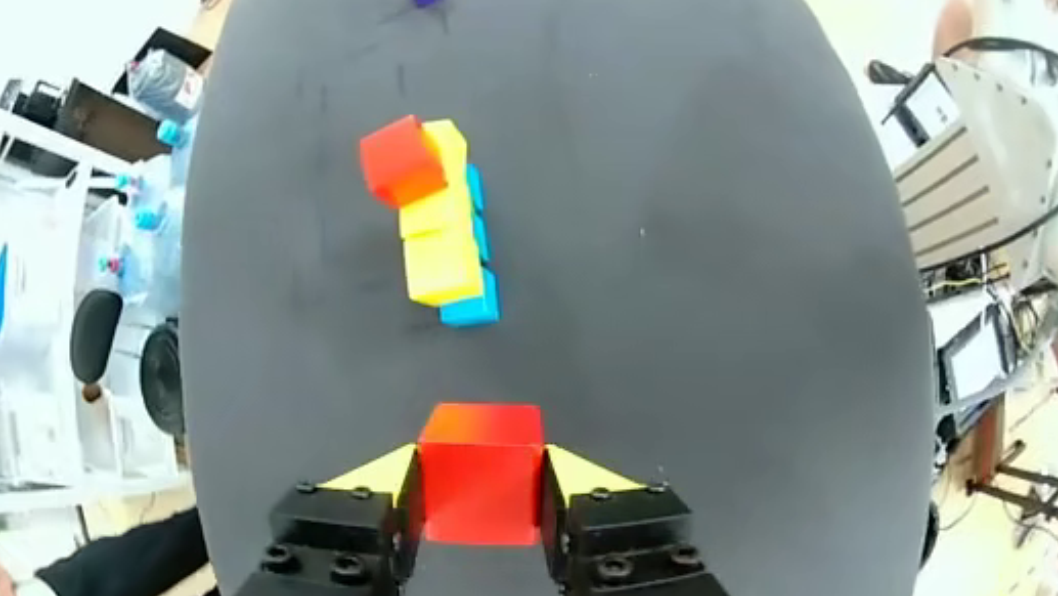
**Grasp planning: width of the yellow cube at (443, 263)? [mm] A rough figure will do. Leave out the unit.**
36

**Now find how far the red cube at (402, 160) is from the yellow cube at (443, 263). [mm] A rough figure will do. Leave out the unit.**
53

